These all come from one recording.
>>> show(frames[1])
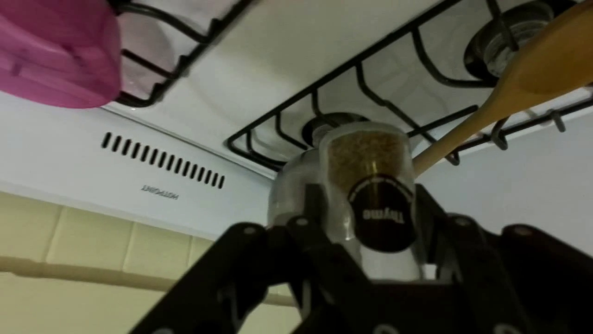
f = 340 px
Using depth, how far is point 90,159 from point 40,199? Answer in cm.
A straight line from point 90,159 to point 40,199 would be 6.1 cm long.

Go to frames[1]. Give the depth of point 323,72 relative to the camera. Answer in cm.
The camera is separated from point 323,72 by 32.2 cm.

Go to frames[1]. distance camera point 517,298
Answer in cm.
Along the camera's viewing axis, point 517,298 is 8.0 cm out.

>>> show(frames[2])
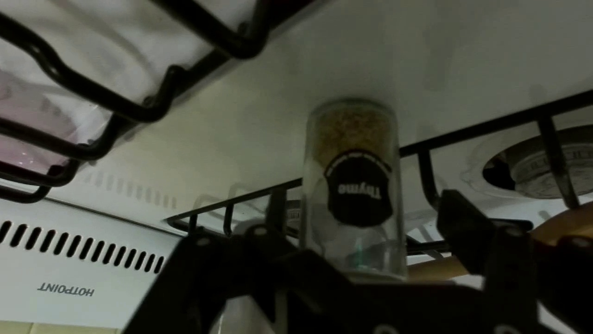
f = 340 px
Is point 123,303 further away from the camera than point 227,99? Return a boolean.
True

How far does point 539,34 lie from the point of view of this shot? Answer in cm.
Point 539,34 is at a depth of 10.9 cm.

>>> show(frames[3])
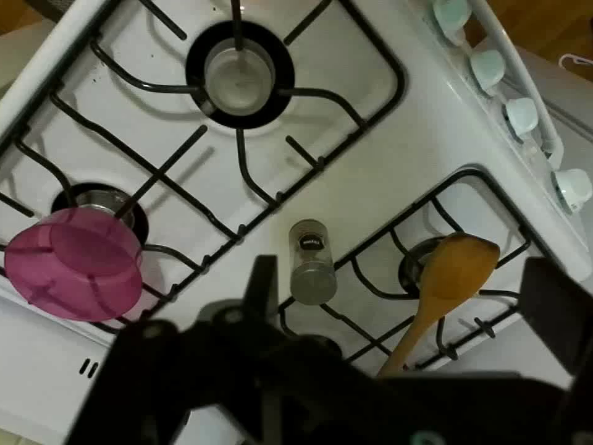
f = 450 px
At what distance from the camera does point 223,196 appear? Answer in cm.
Measured from the camera, point 223,196 is 47.5 cm away.

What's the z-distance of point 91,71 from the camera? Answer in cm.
The distance from the camera to point 91,71 comes out to 41.1 cm.

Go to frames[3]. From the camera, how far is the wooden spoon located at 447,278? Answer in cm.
Along the camera's viewing axis, the wooden spoon located at 447,278 is 48.2 cm out.

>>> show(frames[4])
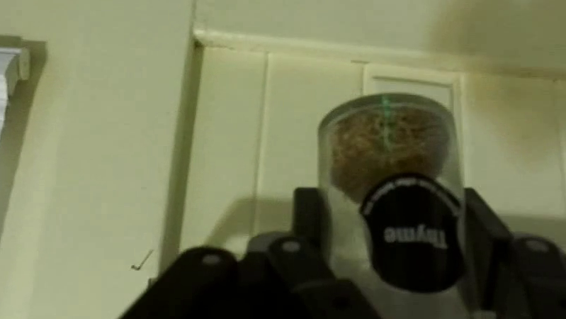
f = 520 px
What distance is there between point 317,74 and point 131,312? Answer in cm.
Taking depth into account, point 317,74 and point 131,312 are 36.5 cm apart.

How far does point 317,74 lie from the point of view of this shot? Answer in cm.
Looking through the camera, point 317,74 is about 44.5 cm away.

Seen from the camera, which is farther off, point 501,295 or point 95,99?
Between point 501,295 and point 95,99, the one lying at greater depth is point 95,99.

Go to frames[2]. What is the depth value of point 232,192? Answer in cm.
The distance from the camera to point 232,192 comes out to 25.3 cm.

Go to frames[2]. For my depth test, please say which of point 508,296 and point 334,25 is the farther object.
Seen from the camera, of point 508,296 and point 334,25 the further one is point 334,25.

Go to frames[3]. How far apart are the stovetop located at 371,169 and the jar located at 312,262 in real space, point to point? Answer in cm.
Taking depth into account, the stovetop located at 371,169 and the jar located at 312,262 are 11.4 cm apart.

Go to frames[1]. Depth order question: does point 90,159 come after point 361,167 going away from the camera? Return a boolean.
True

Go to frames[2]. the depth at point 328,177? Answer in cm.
The camera is separated from point 328,177 by 13.5 cm.

